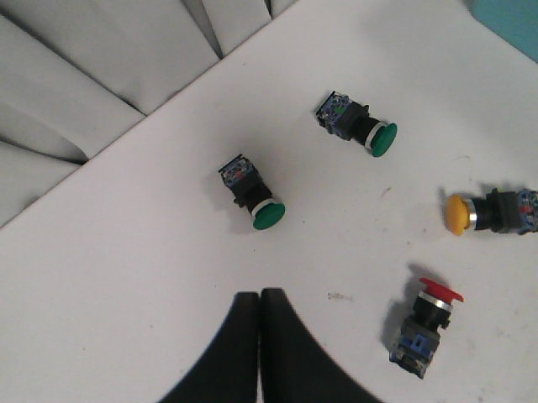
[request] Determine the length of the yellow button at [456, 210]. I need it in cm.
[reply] 3.7 centimeters
